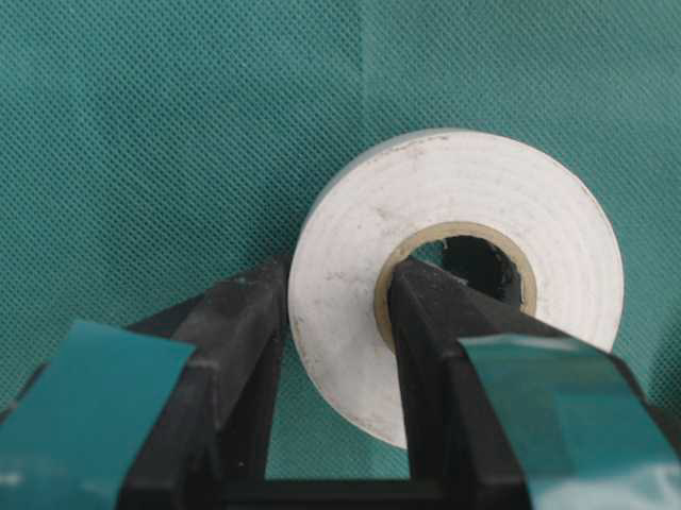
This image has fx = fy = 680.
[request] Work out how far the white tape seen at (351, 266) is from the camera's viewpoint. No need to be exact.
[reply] 13 centimeters
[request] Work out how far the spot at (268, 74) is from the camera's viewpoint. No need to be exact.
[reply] 16 centimeters
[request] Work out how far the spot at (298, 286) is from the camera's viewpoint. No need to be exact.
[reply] 13 centimeters
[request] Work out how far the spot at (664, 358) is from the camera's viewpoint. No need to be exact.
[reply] 9 centimeters
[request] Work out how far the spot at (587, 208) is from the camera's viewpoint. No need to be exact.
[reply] 13 centimeters
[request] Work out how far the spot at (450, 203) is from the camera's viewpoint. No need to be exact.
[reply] 13 centimeters
